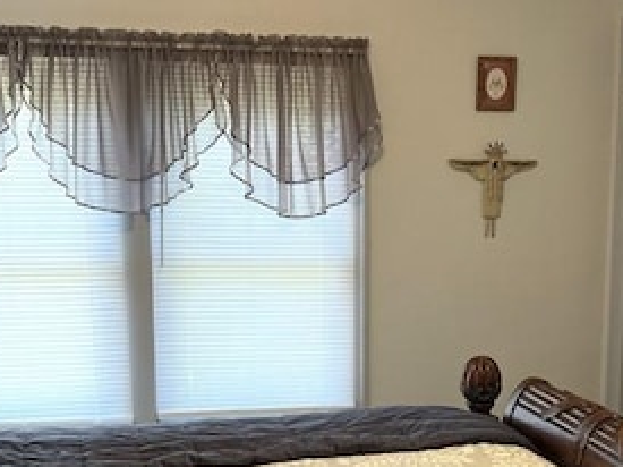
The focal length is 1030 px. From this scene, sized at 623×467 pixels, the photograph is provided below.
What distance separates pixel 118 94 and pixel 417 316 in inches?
54.5

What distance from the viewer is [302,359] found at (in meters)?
3.96

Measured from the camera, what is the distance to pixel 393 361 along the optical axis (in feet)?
13.2

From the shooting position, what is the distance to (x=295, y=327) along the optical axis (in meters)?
3.95

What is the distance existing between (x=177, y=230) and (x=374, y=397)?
995 mm

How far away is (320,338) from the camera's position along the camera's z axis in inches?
156

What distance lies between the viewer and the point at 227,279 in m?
3.89

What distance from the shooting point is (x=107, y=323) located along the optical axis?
3.82 metres

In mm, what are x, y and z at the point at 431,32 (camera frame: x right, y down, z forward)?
(455, -746, 3970)

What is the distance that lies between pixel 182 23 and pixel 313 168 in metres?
0.69

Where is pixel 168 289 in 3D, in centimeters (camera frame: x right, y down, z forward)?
(-52, 21, 384)

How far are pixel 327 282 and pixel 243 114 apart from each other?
704 mm

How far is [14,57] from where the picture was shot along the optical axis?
143 inches

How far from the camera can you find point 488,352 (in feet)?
13.4

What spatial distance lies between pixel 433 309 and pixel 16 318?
1.56 m

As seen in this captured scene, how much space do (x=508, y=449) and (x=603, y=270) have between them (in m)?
1.88

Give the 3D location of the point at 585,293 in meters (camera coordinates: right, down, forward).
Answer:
(1.11, 0.24, 4.14)

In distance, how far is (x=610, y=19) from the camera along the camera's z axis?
4.11 meters
